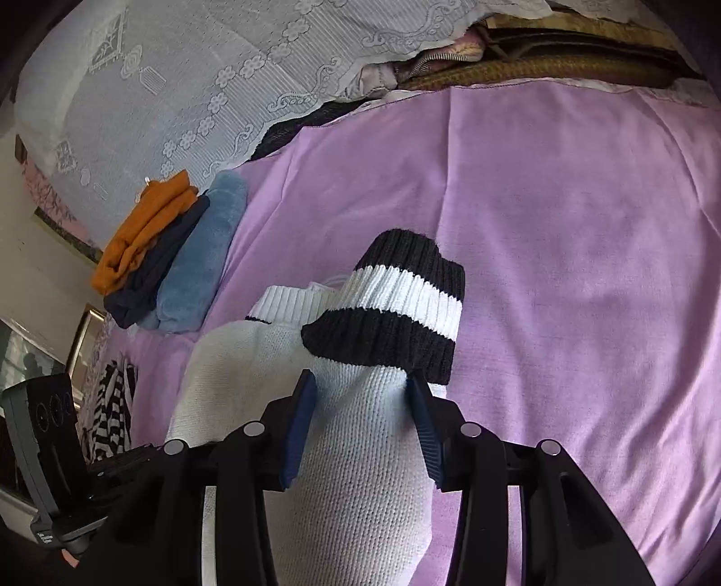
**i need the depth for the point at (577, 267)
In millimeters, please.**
141 mm

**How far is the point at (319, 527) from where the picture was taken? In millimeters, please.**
77 mm

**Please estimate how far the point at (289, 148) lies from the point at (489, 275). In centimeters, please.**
35.4 cm

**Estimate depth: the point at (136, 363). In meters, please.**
0.384 m

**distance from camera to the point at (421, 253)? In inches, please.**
5.3 in

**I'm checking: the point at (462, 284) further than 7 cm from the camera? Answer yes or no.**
yes

